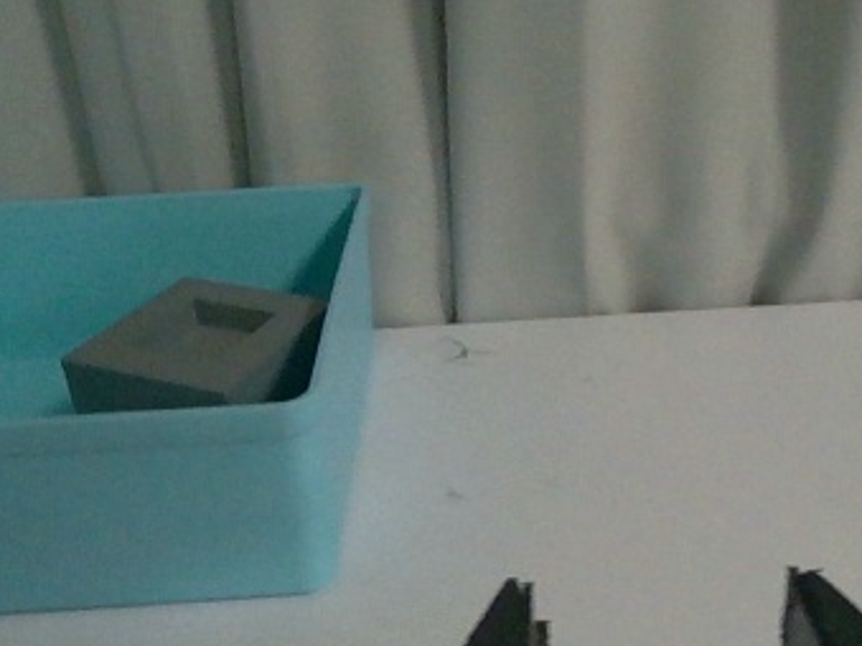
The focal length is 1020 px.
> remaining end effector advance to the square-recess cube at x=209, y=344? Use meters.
0.333
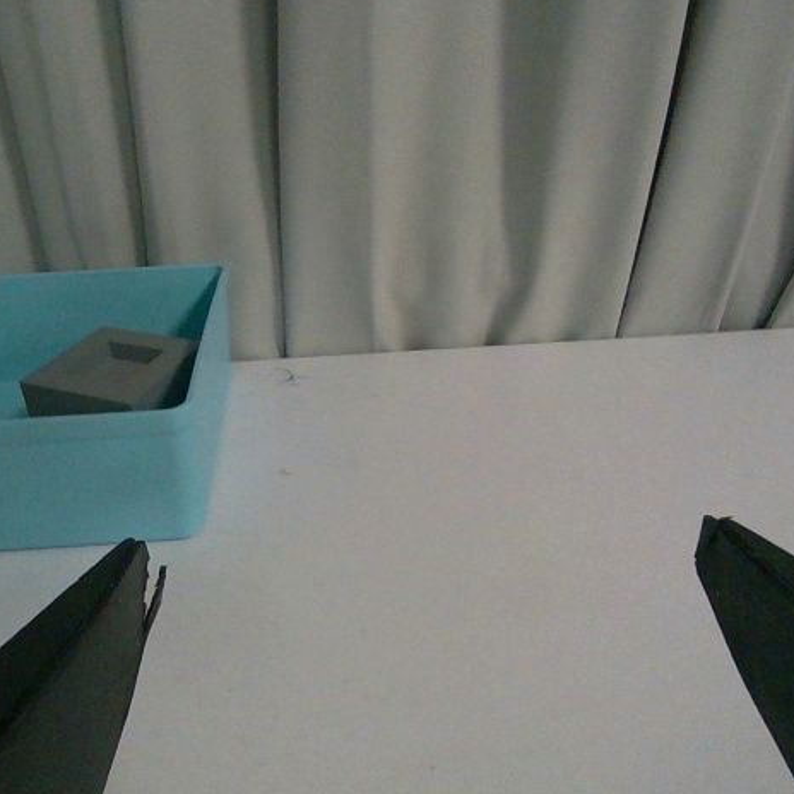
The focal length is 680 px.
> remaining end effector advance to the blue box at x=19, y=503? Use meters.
0.248
